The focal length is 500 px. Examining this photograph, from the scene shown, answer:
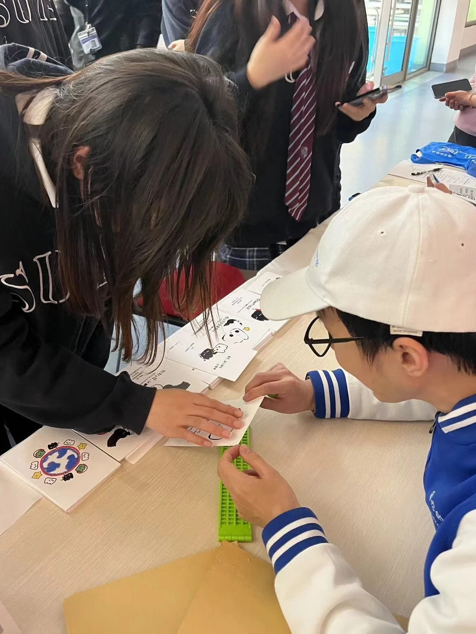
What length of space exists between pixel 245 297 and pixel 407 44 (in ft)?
19.0

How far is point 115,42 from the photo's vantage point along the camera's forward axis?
2.14 m

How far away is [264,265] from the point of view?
1.54 metres

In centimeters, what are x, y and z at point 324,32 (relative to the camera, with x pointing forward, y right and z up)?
(131, 23, 75)

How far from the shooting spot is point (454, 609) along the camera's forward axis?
45cm

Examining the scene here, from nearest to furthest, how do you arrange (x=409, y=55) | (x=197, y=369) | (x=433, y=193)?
(x=433, y=193)
(x=197, y=369)
(x=409, y=55)

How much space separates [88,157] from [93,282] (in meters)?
0.18

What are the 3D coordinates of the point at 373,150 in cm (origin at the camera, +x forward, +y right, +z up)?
(413, 112, 138)

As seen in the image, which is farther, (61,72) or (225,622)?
(61,72)

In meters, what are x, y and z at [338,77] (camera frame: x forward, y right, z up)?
(1.36, 0.27, 0.65)

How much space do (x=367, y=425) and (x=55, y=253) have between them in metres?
0.58

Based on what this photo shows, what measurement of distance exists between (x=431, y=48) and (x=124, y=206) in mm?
7107

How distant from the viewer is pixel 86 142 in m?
0.60

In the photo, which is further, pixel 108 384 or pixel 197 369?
pixel 197 369

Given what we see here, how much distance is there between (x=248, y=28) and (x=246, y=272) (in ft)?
2.20

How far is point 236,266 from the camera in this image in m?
1.59

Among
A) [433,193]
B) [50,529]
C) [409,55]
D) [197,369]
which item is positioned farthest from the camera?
[409,55]

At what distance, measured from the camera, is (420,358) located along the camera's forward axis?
0.57 metres

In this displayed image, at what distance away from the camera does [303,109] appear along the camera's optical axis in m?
1.32

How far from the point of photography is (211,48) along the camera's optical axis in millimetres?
1258

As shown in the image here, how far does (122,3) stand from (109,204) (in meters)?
1.85

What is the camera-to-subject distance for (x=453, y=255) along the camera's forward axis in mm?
534
